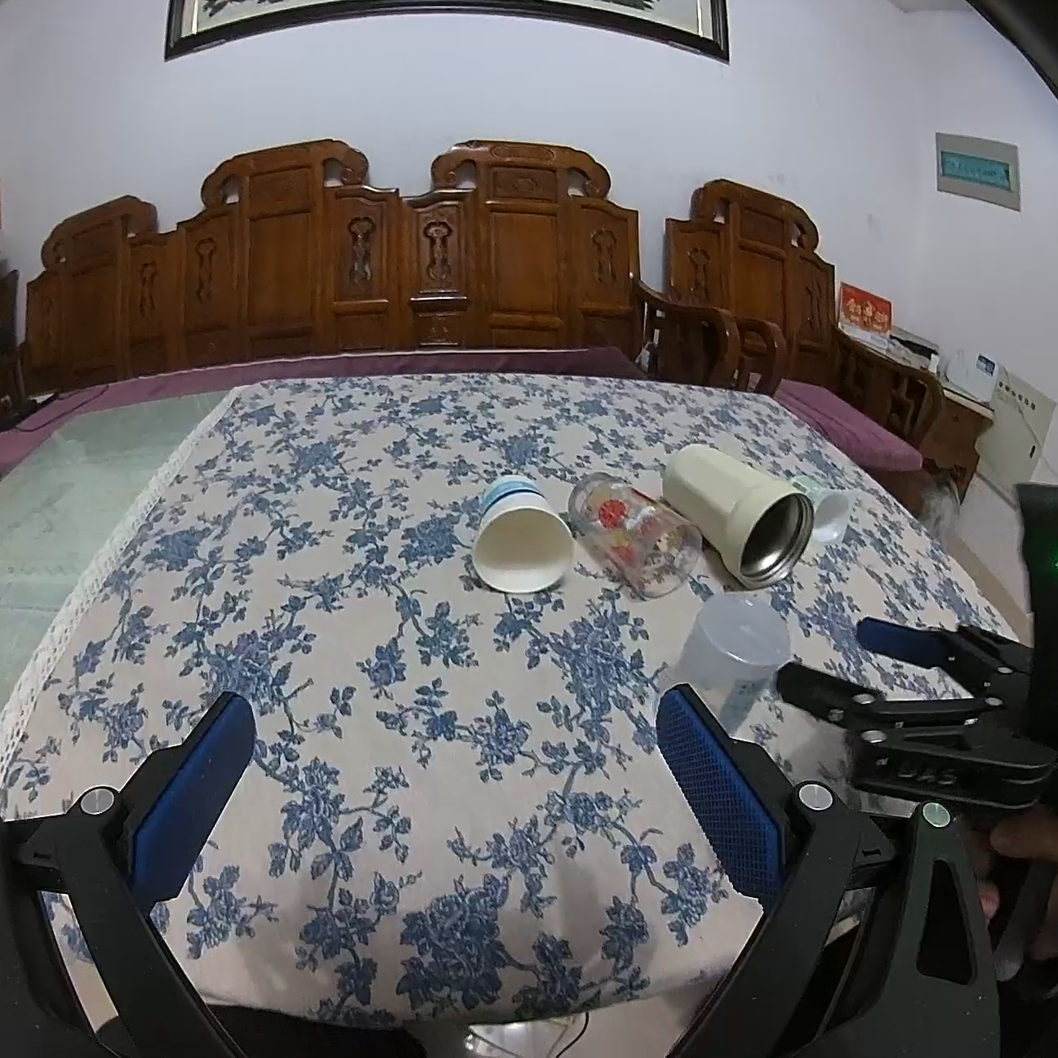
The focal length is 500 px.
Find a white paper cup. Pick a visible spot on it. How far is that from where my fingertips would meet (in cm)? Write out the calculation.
Where the fingertips would meet: at (456, 682), depth: about 13.1 cm
White paper cup: at (523, 551), depth: about 35.8 cm
Ahead = object depth - fingertip depth = 35.8 - 13.1 = 22.7 cm
Right of the fingertips: about 4.8 cm
Down from the fingertips: about -3.5 cm
Distance = sqrt(ahead^2 + right^2 + down^2) = sqrt(22.7^2 + 4.8^2 + (-3.5)^2) = 23.5 cm
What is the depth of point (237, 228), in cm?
117.2
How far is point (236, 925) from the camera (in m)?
0.173
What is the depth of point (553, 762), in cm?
25.5
